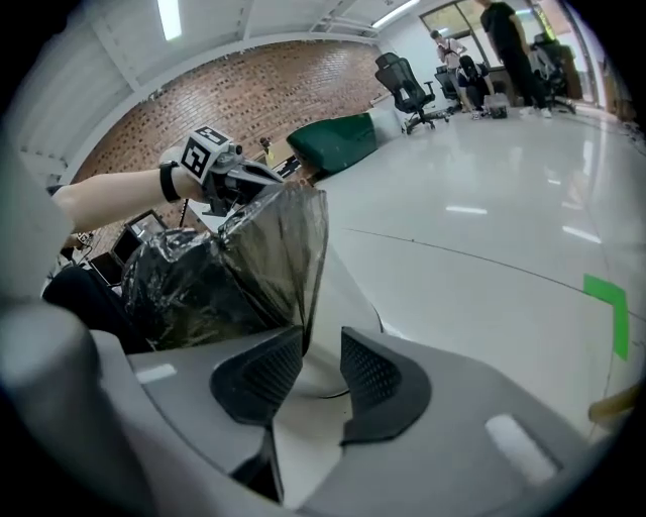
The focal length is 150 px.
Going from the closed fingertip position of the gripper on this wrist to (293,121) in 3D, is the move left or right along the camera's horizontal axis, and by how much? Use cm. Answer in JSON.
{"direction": "left", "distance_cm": 42.0}

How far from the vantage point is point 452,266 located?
0.28 m

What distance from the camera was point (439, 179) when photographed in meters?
0.54

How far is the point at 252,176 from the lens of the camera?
232 mm

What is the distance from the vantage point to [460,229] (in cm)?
32.5

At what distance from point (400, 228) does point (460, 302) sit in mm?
298

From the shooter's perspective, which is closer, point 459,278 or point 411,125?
point 459,278

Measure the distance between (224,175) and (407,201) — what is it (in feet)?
2.02

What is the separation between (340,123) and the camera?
4.667 feet

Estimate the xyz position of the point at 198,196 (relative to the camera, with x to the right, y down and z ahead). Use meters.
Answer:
(-0.236, -0.108, 0.230)

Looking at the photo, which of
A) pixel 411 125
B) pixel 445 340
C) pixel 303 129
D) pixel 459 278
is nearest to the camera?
pixel 445 340

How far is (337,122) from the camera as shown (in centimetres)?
140.4

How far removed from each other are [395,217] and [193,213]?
2072 mm

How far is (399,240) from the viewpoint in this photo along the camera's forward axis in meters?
0.43

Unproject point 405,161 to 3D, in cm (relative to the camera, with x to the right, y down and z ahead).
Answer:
(59.3, -66.8, 92.5)

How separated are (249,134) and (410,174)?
1.96m

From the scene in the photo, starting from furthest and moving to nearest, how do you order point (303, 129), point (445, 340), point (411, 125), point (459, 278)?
point (411, 125) → point (303, 129) → point (459, 278) → point (445, 340)

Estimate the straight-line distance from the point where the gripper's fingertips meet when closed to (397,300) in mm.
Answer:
264

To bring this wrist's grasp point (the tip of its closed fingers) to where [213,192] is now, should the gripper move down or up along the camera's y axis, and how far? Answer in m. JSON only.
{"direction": "up", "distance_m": 0.159}

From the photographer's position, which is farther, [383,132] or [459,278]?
[383,132]

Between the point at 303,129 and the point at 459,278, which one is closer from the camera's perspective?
the point at 459,278

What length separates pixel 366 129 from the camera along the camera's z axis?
162.7cm

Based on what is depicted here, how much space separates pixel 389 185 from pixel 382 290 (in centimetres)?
64.8

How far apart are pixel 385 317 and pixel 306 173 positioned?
2.22m

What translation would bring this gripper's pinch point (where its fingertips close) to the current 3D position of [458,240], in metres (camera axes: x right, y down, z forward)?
(0.348, -0.084, 0.202)

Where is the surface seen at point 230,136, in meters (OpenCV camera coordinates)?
(-1.143, -1.438, 1.431)

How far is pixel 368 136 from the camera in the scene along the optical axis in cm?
168.4
